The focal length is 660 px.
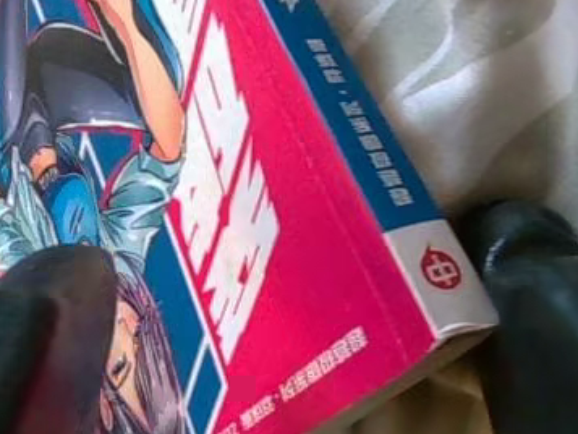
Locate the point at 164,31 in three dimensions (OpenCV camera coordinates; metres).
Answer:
(-0.025, -0.037, 0.134)

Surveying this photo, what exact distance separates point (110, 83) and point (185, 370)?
70 millimetres

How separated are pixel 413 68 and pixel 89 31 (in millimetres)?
95

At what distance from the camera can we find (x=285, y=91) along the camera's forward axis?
103 millimetres

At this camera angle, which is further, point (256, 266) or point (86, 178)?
point (86, 178)

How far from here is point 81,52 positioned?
0.17 m

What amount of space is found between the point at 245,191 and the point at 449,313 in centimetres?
4.6

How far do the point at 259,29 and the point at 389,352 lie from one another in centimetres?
5.6

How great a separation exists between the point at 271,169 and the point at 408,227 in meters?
0.03

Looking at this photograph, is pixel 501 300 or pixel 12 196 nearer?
pixel 501 300

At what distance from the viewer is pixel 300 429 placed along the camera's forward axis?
0.10m

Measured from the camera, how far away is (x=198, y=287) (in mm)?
130

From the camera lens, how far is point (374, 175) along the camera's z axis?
0.09 metres

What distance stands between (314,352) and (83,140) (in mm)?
98

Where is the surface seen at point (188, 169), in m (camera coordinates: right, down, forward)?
(-0.020, -0.009, 0.131)

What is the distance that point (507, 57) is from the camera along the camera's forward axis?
9.1 cm

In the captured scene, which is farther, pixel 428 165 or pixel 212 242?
pixel 212 242

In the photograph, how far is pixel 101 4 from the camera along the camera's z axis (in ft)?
0.51

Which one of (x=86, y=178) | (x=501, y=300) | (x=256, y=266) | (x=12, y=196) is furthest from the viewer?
(x=12, y=196)

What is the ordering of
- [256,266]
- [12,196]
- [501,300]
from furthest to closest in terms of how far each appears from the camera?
[12,196], [256,266], [501,300]

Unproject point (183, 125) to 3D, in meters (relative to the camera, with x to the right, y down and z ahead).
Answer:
(-0.021, -0.018, 0.131)

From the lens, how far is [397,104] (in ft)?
0.33

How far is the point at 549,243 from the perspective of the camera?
0.09 m
